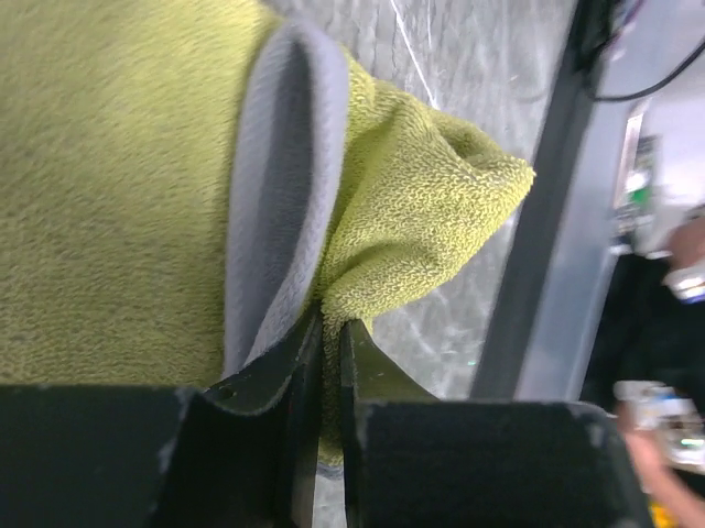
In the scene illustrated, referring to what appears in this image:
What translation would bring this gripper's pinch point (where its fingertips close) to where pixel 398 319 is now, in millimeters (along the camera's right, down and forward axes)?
(29, 8, 65)

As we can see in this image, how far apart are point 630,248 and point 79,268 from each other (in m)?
0.977

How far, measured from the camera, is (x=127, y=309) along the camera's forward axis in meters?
0.105

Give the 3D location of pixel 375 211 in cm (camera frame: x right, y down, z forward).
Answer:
(0.7, -1.6, 12.4)

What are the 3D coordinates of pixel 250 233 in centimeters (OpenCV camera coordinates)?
(-2.8, -0.9, 12.0)

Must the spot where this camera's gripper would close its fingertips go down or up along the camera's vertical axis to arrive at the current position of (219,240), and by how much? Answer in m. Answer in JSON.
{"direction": "up", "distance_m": 0.025}

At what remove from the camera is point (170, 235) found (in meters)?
0.110

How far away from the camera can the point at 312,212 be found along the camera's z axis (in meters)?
0.113

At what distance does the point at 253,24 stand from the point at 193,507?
111 mm

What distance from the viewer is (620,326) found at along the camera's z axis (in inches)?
35.15

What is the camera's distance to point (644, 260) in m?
0.872

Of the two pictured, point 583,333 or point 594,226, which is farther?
point 583,333

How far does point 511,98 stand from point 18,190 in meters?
0.261

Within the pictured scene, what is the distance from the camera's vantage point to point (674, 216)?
0.921 m

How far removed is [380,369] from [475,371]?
25.2 cm

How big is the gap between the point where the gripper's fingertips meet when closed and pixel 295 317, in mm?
33

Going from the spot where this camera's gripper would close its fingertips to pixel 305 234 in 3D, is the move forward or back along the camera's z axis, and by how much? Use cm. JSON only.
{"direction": "back", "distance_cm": 3.5}

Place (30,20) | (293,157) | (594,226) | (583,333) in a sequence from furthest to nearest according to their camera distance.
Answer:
(583,333) → (594,226) → (293,157) → (30,20)

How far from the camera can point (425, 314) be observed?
23.7 cm

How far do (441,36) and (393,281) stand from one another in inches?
5.01

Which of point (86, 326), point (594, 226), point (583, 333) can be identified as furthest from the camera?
point (583, 333)

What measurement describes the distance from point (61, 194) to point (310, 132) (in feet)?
0.200

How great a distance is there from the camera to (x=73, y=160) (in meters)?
0.088

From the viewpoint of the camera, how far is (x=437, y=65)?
0.632ft

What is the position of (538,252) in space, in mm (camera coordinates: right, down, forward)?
(162, -12, 373)

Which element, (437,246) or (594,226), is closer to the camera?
(437,246)
